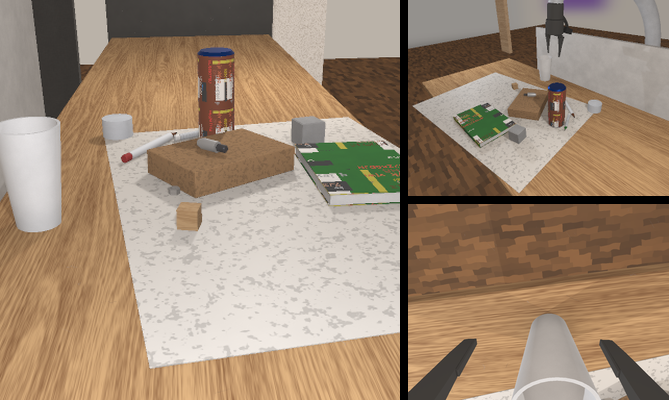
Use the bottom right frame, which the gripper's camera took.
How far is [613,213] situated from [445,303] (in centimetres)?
79.6

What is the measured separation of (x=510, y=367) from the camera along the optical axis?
0.837 feet

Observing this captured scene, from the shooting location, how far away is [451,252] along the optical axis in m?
0.83

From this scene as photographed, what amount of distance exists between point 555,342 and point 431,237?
88.7cm

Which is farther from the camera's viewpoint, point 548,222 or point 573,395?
point 548,222

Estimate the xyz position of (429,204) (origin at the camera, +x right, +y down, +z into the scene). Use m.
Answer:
(-0.463, -0.416, 0.752)

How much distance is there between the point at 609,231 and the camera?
790mm

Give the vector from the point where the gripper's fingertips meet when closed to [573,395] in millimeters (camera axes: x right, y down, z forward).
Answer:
(33, 62, 55)

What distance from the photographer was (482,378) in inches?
10.40

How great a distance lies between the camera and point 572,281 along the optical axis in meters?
0.20

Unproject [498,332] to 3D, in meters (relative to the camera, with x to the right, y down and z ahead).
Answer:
(-0.052, 0.039, 0.230)

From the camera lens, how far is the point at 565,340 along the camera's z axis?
0.16 meters

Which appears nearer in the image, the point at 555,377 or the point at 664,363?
the point at 555,377

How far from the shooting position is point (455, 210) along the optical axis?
0.76 metres

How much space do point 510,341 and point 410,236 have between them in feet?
2.84

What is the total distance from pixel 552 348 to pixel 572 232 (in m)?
0.75

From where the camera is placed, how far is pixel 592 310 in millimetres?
217

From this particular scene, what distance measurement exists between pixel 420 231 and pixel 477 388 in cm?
81.8

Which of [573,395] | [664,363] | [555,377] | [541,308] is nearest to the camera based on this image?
[555,377]

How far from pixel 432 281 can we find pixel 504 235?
44.1 cm

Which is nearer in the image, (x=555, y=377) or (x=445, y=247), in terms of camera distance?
(x=555, y=377)

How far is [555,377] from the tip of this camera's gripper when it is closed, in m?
0.03

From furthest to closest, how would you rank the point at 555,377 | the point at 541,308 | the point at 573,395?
the point at 541,308 → the point at 573,395 → the point at 555,377

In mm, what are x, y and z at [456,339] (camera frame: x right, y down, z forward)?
(-109, 50, 236)

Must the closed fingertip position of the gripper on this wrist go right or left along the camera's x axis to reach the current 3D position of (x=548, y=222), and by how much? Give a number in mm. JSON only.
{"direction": "right", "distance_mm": 42}

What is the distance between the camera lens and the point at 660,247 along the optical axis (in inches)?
32.13

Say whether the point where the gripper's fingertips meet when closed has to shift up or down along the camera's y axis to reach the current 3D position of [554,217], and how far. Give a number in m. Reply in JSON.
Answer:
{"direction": "up", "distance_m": 0.393}
